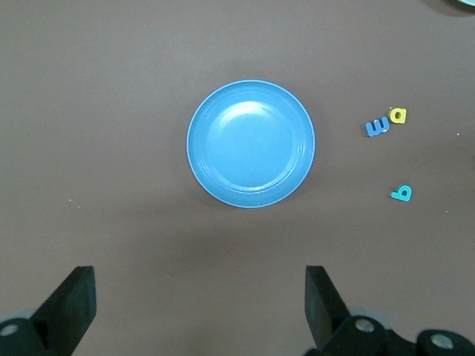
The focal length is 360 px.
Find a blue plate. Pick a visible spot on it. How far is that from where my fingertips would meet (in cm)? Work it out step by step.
Where the fingertips would meet: pixel (201, 274), depth: about 16.4 cm
Blue plate: pixel (250, 143), depth: about 56.4 cm
Ahead = object depth - fingertip depth = 56.4 - 16.4 = 40.0 cm
Right of the fingertips: about 5.3 cm
Down from the fingertips: about -5.5 cm
Straight-line distance = sqrt(ahead^2 + right^2 + down^2) = sqrt(40.0^2 + 5.3^2 + (-5.5)^2) = 40.7 cm
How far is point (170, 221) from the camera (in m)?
0.579
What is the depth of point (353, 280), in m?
0.592
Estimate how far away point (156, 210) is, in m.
0.577
